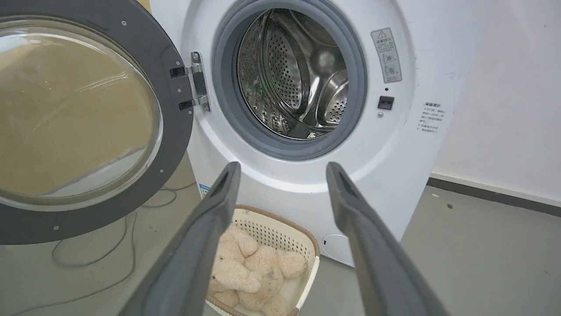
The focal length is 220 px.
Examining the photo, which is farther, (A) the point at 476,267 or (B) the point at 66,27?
(A) the point at 476,267

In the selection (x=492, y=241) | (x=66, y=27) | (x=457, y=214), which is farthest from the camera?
(x=457, y=214)

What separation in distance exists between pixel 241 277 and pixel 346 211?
1.496ft

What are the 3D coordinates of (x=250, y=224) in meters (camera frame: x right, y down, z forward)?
(-0.083, 0.196, 0.622)

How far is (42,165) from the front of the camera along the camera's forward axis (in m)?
0.315

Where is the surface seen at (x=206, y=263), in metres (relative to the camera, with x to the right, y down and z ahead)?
(-0.023, 0.034, 0.068)

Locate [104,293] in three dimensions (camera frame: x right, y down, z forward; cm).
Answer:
(-47.0, 36.6, 55.1)

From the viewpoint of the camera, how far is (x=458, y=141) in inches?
29.65

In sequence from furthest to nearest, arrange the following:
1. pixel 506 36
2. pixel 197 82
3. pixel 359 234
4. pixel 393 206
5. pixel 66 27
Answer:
pixel 506 36, pixel 197 82, pixel 393 206, pixel 66 27, pixel 359 234

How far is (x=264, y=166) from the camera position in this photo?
557mm

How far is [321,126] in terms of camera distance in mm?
828

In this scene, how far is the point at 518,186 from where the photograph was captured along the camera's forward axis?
2.390 feet

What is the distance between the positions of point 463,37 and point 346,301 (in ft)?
1.917

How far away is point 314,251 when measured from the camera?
0.492 m

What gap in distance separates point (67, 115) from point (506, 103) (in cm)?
110.1

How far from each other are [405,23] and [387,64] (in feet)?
0.194

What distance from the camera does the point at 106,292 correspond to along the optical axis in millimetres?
552

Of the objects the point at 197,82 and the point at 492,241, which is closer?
the point at 197,82

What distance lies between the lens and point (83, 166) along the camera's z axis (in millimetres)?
354

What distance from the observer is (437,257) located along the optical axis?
0.619m

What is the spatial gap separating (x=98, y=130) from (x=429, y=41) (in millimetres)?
525

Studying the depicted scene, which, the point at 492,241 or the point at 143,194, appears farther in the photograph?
the point at 492,241

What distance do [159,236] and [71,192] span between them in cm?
41.6
